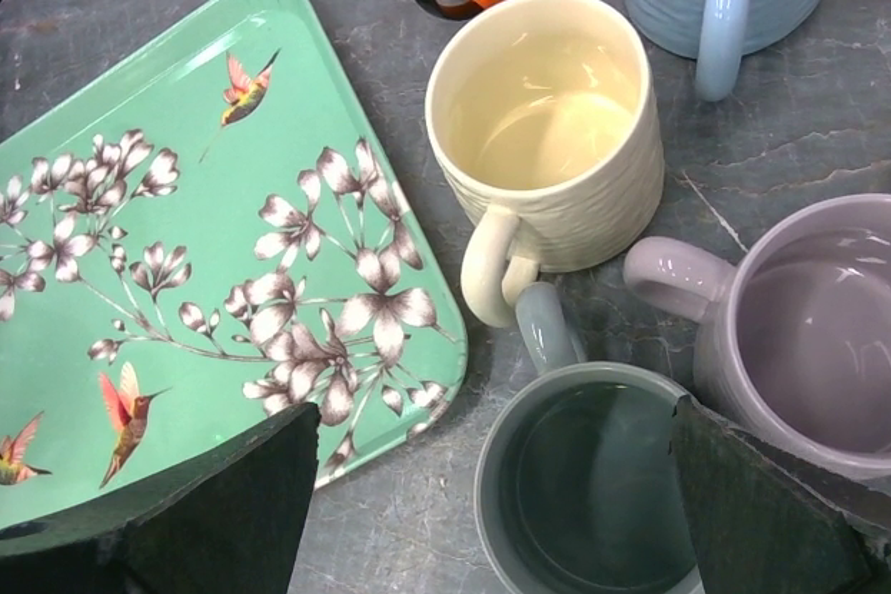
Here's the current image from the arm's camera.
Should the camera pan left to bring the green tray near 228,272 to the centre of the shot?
Yes.
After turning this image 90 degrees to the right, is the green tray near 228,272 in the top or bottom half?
Top.
